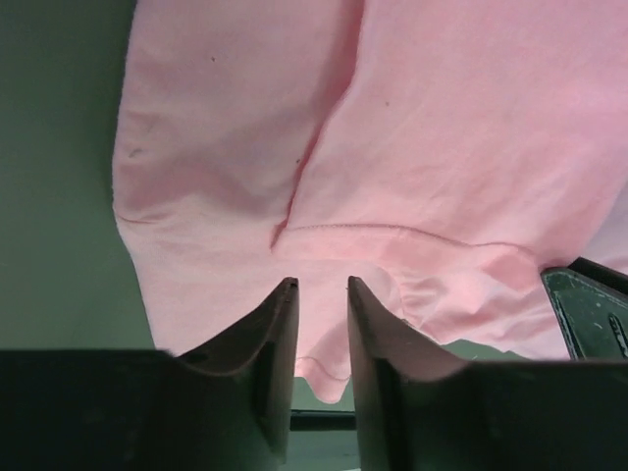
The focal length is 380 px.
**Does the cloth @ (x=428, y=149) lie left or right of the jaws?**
right

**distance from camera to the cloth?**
~16.6 centimeters

